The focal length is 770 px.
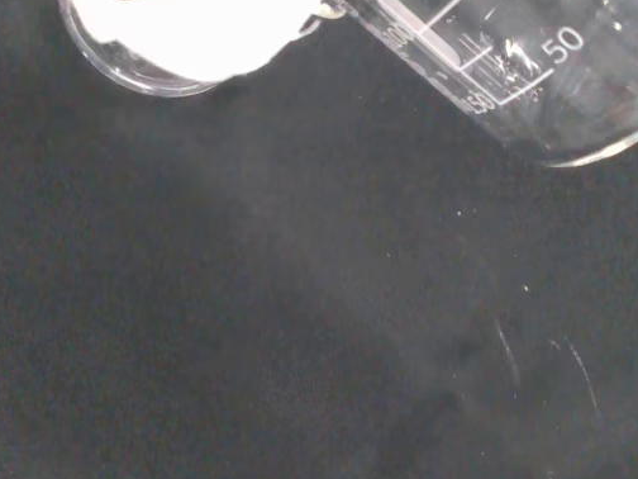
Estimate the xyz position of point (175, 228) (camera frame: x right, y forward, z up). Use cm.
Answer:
(-4.7, 25.4, 0.4)

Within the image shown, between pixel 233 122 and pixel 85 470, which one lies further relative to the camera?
pixel 233 122

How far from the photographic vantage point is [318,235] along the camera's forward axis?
273 mm

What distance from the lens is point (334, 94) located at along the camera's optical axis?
282 mm

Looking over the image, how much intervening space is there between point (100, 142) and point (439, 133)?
0.13 m

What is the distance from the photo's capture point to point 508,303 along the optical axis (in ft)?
0.99

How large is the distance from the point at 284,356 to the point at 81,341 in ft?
0.21

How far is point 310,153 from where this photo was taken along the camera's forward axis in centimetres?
27.5

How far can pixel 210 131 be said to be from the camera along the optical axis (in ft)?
0.86

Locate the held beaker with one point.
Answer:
[542,38]

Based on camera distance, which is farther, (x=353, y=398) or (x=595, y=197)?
(x=595, y=197)

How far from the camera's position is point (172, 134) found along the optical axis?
0.26 metres

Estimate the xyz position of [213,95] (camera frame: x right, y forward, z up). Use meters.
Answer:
(-0.036, 0.264, 0.049)

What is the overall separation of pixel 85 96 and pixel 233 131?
0.159 ft

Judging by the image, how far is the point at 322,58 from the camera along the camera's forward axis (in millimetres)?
281

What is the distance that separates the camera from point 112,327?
0.798ft

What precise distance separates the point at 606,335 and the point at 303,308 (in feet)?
0.44

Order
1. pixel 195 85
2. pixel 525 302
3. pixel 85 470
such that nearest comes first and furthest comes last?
pixel 85 470 < pixel 195 85 < pixel 525 302
